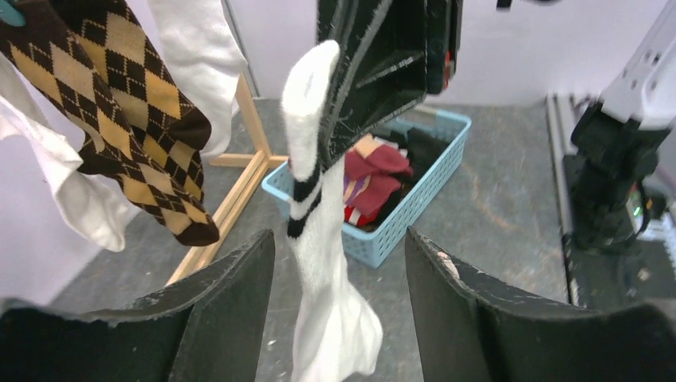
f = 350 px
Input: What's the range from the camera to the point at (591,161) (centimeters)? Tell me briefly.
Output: The distance between the lens and the point at (591,161) is 45 cm.
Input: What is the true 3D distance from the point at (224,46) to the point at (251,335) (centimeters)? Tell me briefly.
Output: The 3D distance between the point at (224,46) and the point at (251,335) comes to 35 cm.
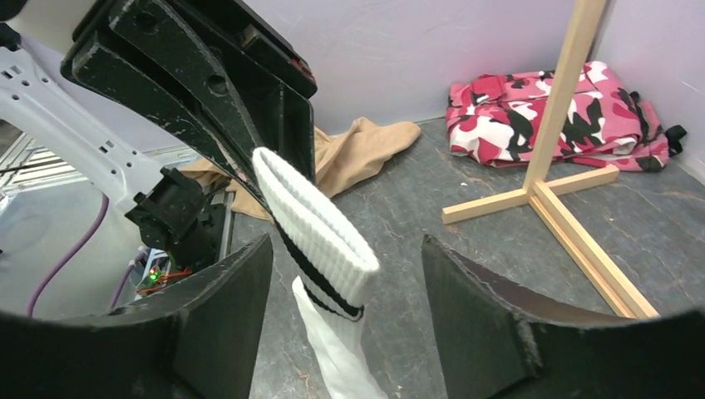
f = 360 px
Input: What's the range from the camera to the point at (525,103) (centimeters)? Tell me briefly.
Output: The distance between the lens and the point at (525,103) is 64 cm.
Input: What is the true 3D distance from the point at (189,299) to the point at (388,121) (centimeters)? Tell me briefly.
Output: The 3D distance between the point at (189,299) and the point at (388,121) comes to 75 cm.
